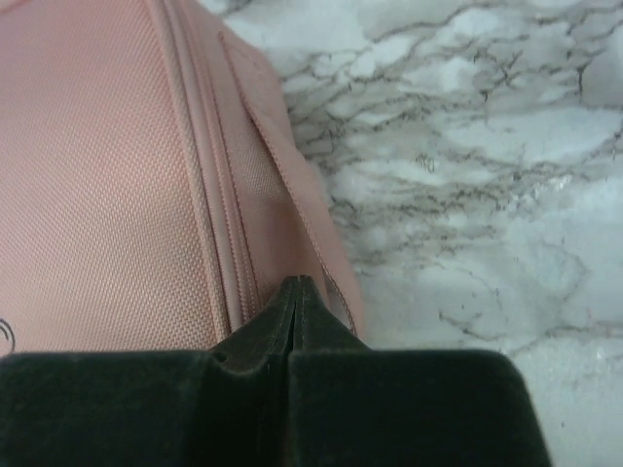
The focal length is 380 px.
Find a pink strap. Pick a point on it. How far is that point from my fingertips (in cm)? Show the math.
Where the fingertips would meet: pixel (298, 286), depth ≈ 14.9 cm
Pink strap: pixel (297, 174), depth ≈ 16.0 cm
Ahead = object depth - fingertip depth = 16.0 - 14.9 = 1.1 cm
Right of the fingertips ≈ -0.1 cm
Down from the fingertips ≈ -4.5 cm
Distance = √(ahead² + right² + down²) = √(1.1² + (-0.1)² + (-4.5)²) = 4.6 cm
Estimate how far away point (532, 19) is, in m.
0.179
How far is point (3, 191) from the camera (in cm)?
13.4
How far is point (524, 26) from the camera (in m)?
0.180
